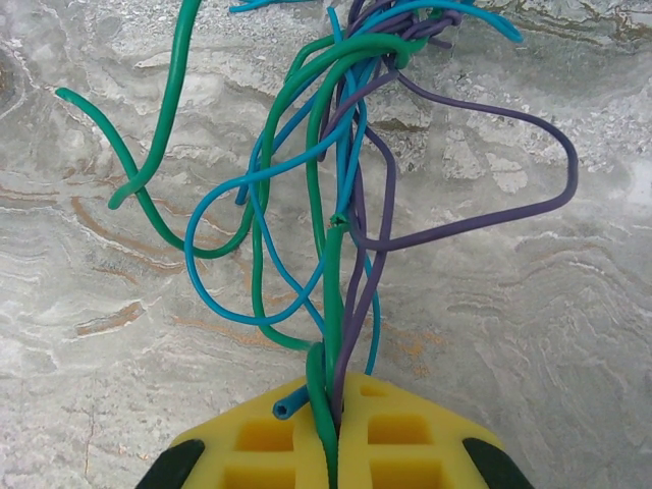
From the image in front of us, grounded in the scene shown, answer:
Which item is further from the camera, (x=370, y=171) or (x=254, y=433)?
(x=370, y=171)

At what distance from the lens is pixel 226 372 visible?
0.427 feet

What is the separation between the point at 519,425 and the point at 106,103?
189 millimetres

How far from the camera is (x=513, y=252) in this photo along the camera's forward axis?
5.26 inches

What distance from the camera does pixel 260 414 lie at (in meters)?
0.073

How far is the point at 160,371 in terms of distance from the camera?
5.18 inches

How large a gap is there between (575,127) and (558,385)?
0.297 ft

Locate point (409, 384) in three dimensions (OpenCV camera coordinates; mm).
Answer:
(26, 44, 126)

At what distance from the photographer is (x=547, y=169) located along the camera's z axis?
14.0 cm

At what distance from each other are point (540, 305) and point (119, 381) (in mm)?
141

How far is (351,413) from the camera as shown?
0.236ft

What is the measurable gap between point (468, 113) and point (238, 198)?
0.090 m

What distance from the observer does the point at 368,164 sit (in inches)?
5.68

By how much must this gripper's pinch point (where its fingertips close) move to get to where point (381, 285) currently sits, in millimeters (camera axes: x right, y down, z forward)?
(17, -22, 40)

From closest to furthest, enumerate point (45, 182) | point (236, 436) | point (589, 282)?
point (236, 436)
point (589, 282)
point (45, 182)

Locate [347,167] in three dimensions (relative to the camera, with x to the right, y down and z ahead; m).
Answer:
(0.005, -0.019, 0.098)

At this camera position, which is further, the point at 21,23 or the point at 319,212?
the point at 21,23

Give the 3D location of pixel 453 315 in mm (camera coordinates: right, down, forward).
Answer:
(41, 23, 130)

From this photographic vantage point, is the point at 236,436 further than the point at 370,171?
No

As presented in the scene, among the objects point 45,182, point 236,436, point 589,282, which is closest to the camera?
point 236,436

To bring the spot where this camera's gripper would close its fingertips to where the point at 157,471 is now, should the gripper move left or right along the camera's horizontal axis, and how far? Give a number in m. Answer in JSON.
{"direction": "left", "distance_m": 0.025}

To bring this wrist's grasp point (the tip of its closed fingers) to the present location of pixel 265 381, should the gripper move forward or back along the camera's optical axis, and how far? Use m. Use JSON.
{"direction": "forward", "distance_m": 0.035}

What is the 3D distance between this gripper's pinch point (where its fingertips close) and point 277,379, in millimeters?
40

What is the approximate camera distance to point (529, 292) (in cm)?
13.0

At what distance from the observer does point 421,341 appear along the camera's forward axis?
5.07 inches

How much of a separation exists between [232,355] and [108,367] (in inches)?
1.68

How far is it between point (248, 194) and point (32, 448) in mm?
109
